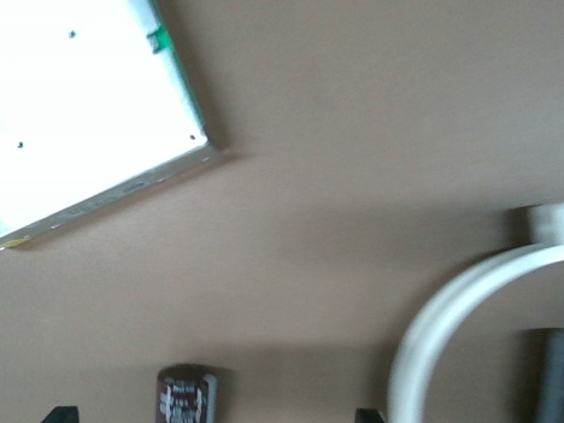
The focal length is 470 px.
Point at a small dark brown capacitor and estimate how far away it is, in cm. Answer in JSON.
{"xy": [184, 418], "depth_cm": 22.6}
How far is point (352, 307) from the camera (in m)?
0.239
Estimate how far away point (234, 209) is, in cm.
24.0
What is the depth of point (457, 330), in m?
0.235
